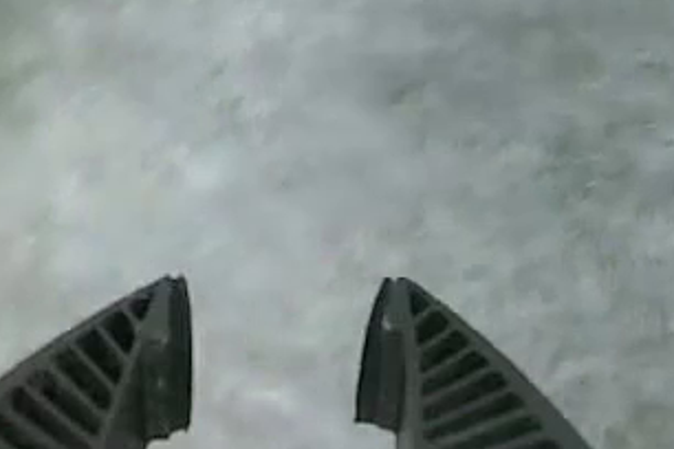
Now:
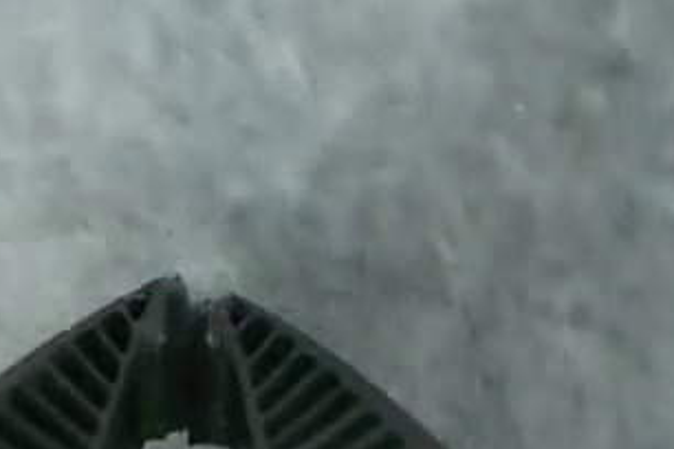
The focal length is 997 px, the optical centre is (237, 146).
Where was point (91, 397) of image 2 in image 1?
on the gripper
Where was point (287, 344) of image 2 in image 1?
on the gripper
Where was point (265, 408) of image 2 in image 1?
on the gripper
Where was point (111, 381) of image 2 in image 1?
on the gripper
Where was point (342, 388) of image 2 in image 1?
on the gripper
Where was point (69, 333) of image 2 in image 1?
on the gripper
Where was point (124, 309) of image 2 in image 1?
on the gripper
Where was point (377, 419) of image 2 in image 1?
on the gripper
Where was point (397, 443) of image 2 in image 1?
on the gripper
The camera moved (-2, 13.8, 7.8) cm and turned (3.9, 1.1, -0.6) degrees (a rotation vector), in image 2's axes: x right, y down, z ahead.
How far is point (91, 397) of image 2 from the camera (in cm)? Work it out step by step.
Match in image 1: it moves with the camera, so can't triangulate
Estimated depth ≈ 11.2 cm
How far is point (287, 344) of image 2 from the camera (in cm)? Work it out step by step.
Match in image 1: it moves with the camera, so can't triangulate
Estimated depth ≈ 11.6 cm
